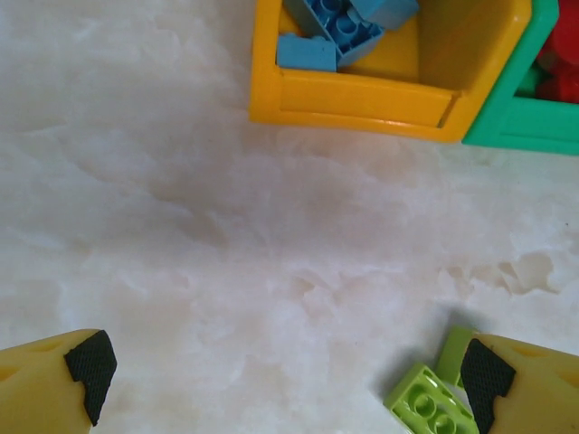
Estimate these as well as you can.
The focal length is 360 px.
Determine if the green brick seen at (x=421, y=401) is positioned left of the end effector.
no
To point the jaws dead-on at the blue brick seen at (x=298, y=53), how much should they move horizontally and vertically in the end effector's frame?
right by 1 centimetre and up by 7 centimetres
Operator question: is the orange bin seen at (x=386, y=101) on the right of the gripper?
yes
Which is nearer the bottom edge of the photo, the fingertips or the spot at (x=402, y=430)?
the spot at (x=402, y=430)
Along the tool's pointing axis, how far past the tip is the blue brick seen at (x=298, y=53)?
13 centimetres
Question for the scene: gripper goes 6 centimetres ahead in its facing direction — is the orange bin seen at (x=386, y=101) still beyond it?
yes
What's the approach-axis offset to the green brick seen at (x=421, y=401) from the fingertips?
6 centimetres
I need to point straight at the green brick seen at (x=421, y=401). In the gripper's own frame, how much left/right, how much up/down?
right by 8 centimetres and down by 10 centimetres
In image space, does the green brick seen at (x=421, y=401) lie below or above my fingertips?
below
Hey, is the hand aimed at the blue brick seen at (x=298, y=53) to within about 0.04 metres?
no
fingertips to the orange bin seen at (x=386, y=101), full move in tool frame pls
right by 5 centimetres, up by 5 centimetres and forward by 12 centimetres
